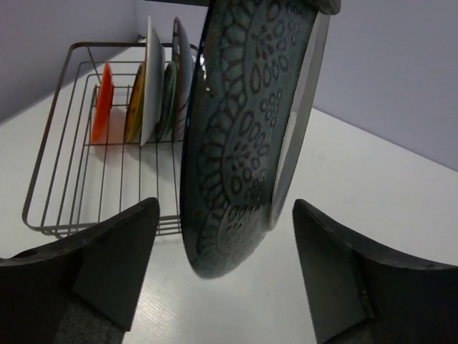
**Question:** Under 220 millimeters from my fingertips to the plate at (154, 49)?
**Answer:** no

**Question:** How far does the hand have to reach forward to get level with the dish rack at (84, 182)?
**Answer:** 8.6 inches

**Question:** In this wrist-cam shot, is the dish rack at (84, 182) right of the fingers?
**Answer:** no

